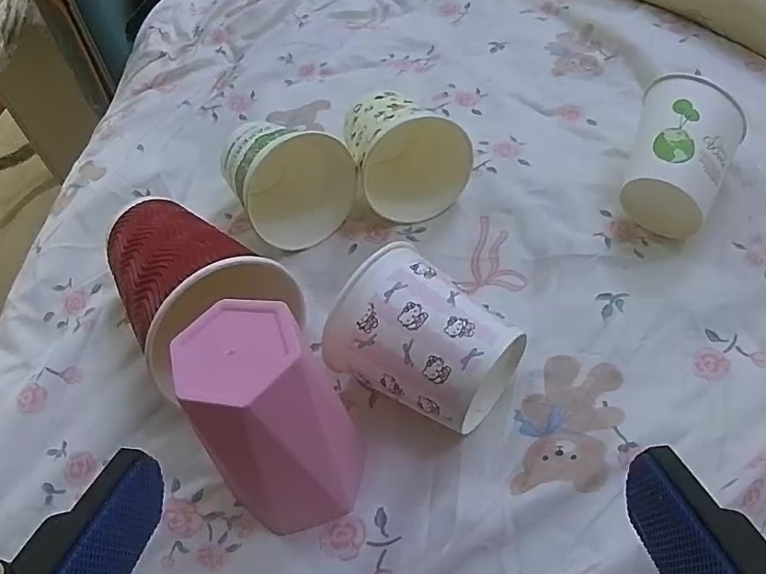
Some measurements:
1. Scanning the image from right to left, is the kitten-print cup at pixel column 422, row 361 passed before the pink faceted cup at pixel column 270, row 417?
Yes
2. Would a hand coming straight in from the left edge of the frame pass the kitten-print cup at pixel column 422, row 361's horizontal position before reaching the pink faceted cup at pixel column 270, row 417's?
No
